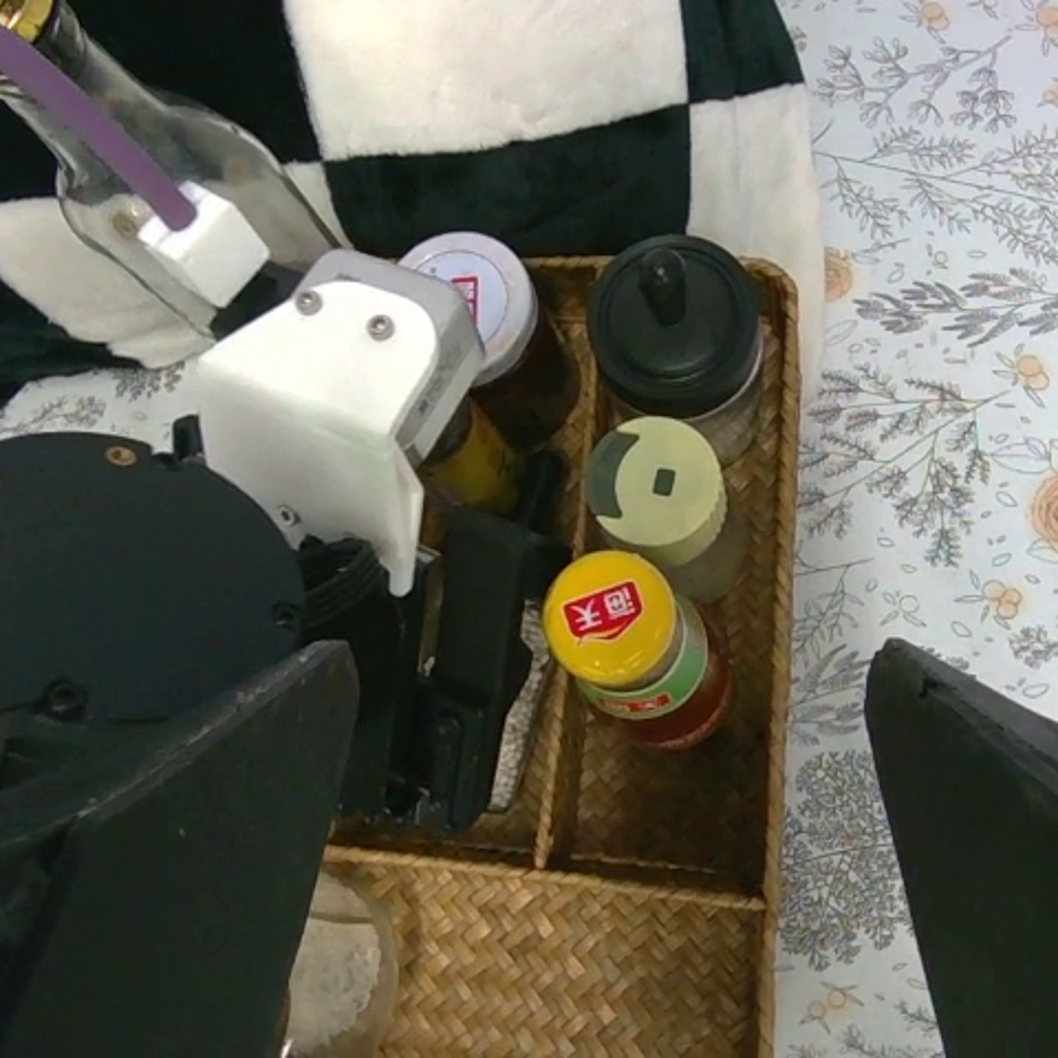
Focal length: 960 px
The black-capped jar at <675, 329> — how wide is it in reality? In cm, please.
6.3 centimeters.
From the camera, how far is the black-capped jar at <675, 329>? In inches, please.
13.3 inches.
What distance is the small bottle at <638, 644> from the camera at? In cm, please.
25.5 centimeters.
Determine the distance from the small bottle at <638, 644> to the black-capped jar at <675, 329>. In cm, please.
13.2 centimeters.
